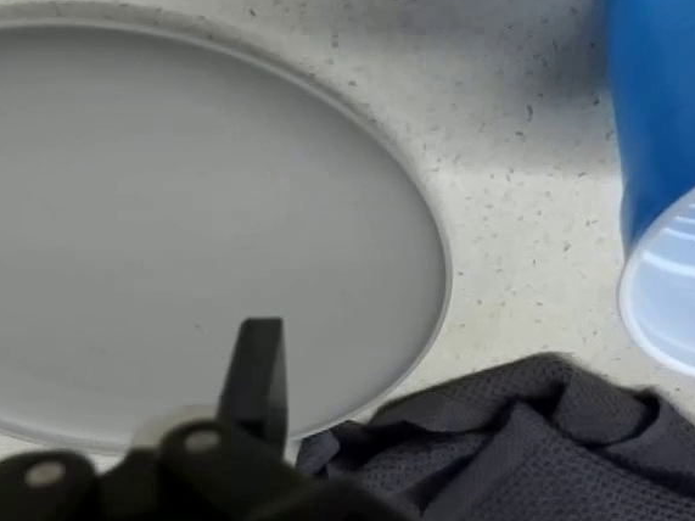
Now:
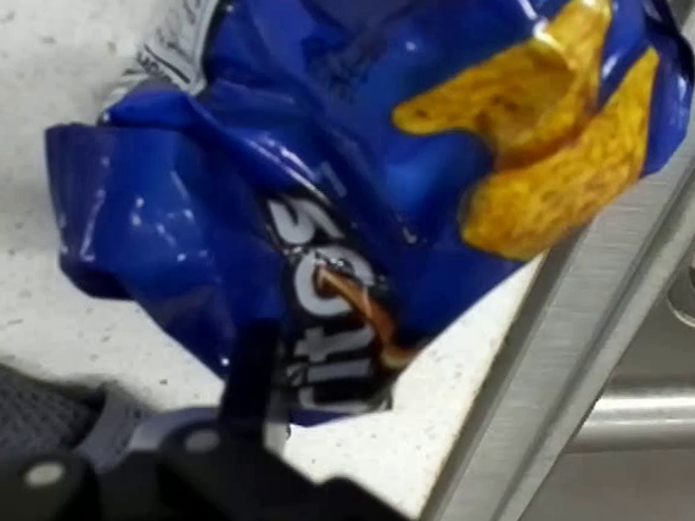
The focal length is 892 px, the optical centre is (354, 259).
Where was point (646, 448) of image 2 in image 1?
out of view
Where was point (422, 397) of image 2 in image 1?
out of view
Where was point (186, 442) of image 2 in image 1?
on the gripper
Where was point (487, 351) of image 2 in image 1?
out of view
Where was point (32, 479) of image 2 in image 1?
on the gripper
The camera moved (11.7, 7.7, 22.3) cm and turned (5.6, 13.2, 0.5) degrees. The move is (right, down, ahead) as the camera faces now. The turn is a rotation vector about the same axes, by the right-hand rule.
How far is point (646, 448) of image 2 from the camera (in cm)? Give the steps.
In image 1: out of view, so can't triangulate
Depth by eye ≈ 51.2 cm
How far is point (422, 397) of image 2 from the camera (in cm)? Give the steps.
In image 1: out of view, so can't triangulate
Depth by eye ≈ 30.5 cm
